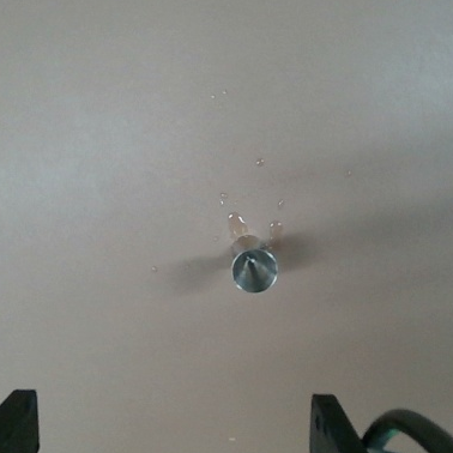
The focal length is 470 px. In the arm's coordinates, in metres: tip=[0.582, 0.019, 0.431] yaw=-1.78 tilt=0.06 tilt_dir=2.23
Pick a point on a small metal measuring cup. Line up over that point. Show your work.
Small metal measuring cup: pixel (253, 269)
Where the gripper would land: (209, 244)
Offset right in the picture: about 0.050 m
Offset up in the picture: about -0.013 m
Picture right, in the arm's axes = (cos(yaw), sin(yaw)) = (cos(-1.78), sin(-1.78)) = (-0.208, -0.978)
Picture up, in the arm's axes = (-sin(yaw), cos(yaw)) = (0.978, -0.208)
Move = offset right * picture right + offset up * picture up = 0.050 * (-0.208, -0.978) + (-0.013) * (0.978, -0.208) = (-0.023, -0.046) m
Goal = tip + move = (0.582, 0.019) + (-0.023, -0.046) = (0.559, -0.027) m
Length of the move = sqrt((-0.023)^2 + (-0.046)^2) = 0.051 m
Already lined up (within 0.02 m)? 0.051 >= 0.02, so no
